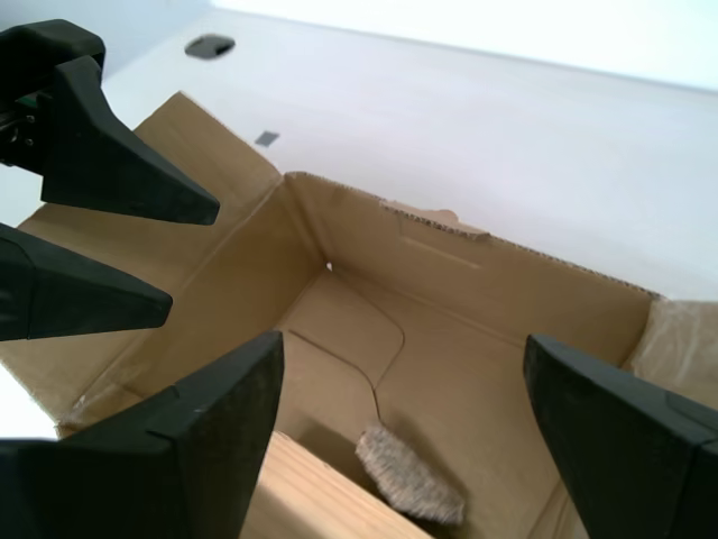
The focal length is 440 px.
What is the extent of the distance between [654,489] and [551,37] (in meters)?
0.523

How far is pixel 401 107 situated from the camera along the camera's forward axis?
504 mm

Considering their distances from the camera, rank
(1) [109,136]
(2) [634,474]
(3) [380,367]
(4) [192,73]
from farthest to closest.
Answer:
(4) [192,73]
(3) [380,367]
(1) [109,136]
(2) [634,474]

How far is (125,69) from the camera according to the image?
71.2 centimetres

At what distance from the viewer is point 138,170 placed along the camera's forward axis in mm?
169

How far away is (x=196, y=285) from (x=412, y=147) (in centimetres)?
28.0

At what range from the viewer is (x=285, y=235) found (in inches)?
12.56

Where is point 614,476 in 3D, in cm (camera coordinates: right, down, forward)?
(4.1, 3.5, 7.4)

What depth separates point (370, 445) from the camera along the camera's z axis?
24.2cm

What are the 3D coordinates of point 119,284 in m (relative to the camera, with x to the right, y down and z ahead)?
(-0.079, 0.005, 0.135)

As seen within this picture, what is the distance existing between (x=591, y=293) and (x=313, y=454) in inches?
6.99

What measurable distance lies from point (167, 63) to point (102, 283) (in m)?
0.696

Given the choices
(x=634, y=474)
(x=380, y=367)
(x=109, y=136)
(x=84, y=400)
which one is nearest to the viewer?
(x=634, y=474)

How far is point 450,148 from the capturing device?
0.446 metres

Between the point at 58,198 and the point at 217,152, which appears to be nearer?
the point at 58,198

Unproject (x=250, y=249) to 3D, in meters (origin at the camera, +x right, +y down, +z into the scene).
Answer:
(-0.081, -0.013, 0.294)

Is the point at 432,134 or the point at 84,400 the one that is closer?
the point at 84,400

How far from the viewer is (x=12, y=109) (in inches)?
6.76

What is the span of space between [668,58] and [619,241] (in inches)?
8.70

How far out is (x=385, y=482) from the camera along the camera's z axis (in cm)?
23.1

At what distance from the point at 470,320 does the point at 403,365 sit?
5.9 cm

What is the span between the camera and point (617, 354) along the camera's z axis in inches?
9.44
